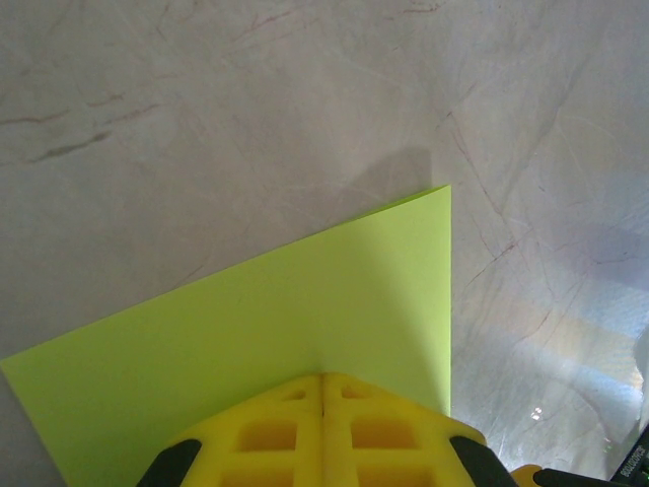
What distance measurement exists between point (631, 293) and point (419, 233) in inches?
8.44

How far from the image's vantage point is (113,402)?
6.5 centimetres

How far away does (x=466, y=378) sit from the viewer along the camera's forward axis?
5.41 inches

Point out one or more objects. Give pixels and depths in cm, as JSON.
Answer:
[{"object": "sheet", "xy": [304, 315], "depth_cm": 8.5}]

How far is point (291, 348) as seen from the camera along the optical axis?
8.5cm

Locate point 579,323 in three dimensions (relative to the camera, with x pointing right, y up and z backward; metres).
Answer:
(0.128, -0.038, -0.194)

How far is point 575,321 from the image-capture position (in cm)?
18.9

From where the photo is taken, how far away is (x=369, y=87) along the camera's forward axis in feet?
0.264

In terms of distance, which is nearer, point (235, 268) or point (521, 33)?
point (235, 268)

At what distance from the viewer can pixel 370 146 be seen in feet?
0.277

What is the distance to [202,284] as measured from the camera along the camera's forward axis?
6.9 centimetres

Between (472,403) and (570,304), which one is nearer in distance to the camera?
(472,403)

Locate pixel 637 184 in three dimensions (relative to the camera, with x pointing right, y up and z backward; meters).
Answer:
(0.157, 0.030, -0.194)

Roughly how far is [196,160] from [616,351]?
0.950 feet

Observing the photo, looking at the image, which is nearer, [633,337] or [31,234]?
[31,234]

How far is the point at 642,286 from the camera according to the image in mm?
247

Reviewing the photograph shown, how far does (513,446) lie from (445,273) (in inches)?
4.85

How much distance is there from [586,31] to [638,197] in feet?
0.373
